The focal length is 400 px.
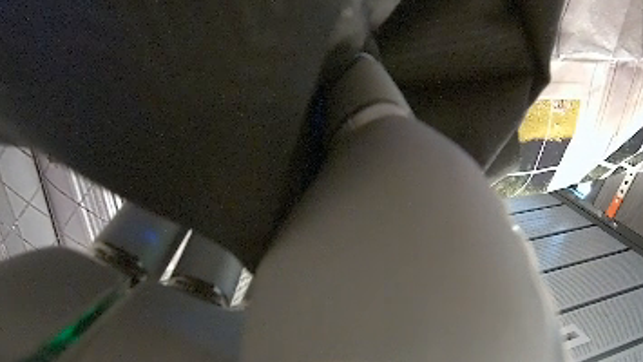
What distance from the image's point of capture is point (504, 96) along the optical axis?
5.36 inches

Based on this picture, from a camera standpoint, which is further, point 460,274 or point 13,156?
point 13,156

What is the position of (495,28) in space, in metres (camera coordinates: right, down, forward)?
(0.056, -0.045, 0.133)

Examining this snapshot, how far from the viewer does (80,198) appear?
47.0cm

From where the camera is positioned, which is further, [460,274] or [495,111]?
[495,111]

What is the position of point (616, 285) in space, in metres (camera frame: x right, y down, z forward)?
(1.315, 0.434, 1.777)

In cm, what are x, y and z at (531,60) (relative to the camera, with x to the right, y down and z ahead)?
(7.0, -3.7, 13.8)

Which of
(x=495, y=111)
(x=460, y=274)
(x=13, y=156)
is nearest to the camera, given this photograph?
(x=460, y=274)

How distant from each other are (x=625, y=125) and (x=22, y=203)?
1.006 meters

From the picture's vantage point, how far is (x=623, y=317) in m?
1.624

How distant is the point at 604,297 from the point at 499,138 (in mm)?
2007

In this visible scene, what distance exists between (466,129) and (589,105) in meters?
0.786

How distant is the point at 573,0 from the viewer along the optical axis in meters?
0.702

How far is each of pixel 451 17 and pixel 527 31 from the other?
0.086 feet

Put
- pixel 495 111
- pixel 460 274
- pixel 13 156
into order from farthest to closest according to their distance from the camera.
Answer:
pixel 13 156, pixel 495 111, pixel 460 274

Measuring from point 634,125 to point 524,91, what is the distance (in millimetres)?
873

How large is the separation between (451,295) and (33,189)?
0.530 meters

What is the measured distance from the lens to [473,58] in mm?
134

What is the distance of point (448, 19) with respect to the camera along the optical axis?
13.3cm

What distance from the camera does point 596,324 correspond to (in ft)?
5.179

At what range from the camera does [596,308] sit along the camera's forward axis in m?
1.646

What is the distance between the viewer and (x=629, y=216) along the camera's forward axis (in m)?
2.031
